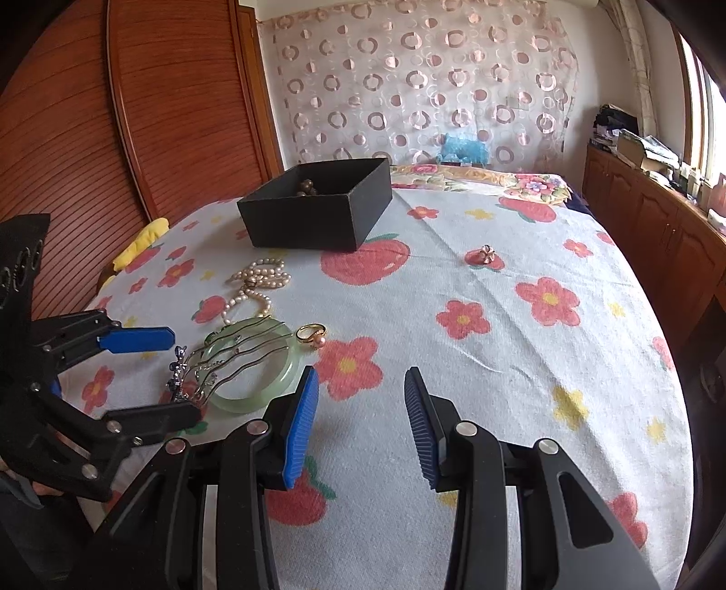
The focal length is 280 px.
[request] Find the distance between the point at column 433, row 412 and the camera.
A: 85 mm B: 178 mm
[reply] A
[request] From the camera's viewpoint, is the point at column 558, row 339 closer in than the point at column 559, row 283?
A: No B: Yes
[reply] B
[request] Depth of the point at column 322, row 431 from the viewer?
A: 66 mm B: 131 mm C: 518 mm D: 260 mm
[reply] B
[request] Okay, how far behind the point at column 172, row 293 does the point at column 251, row 141 sit?
A: 902 mm B: 638 mm
[reply] A
[request] Can you tell how far the point at column 307, row 79 is from the camera?
A: 3148 mm B: 1626 mm
[reply] B
